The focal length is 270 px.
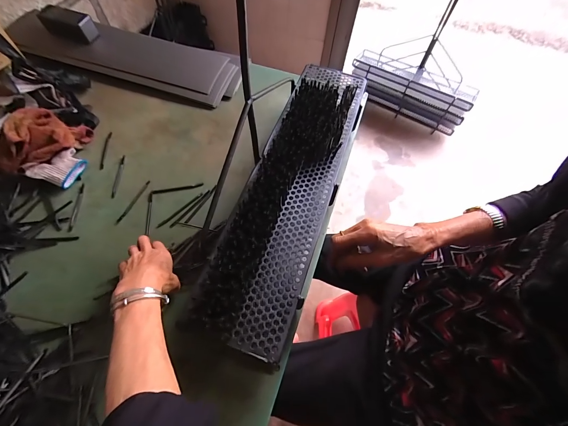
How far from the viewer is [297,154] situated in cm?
45.2

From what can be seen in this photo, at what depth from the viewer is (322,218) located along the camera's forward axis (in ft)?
1.464

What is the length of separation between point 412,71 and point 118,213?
1.483 m

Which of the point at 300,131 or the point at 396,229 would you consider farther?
the point at 300,131

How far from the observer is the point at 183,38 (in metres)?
1.315

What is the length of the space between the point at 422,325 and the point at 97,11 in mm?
1524

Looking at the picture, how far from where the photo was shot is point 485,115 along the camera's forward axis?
7.358ft

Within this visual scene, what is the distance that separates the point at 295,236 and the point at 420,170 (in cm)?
118.7

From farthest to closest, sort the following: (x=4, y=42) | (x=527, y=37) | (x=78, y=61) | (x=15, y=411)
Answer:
(x=527, y=37) → (x=78, y=61) → (x=4, y=42) → (x=15, y=411)

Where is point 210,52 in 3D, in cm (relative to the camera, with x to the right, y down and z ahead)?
(-20.3, -44.5, 75.7)

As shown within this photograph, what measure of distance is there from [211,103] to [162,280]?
19.03 inches

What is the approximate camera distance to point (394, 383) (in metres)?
0.432

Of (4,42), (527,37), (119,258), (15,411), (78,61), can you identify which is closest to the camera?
(15,411)

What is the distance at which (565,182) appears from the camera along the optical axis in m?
0.308

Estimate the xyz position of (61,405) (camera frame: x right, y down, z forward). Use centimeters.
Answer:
(-30.3, 26.2, 37.2)

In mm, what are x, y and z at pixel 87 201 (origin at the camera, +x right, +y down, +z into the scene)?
(-390, -23, 541)

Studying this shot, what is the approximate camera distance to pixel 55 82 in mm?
611

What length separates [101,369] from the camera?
1.290 ft

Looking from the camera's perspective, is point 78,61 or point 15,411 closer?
point 15,411

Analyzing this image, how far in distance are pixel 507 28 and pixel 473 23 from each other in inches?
9.02

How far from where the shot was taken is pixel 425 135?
1.472m

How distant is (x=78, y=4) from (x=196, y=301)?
1.261 meters

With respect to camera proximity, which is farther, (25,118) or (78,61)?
(78,61)
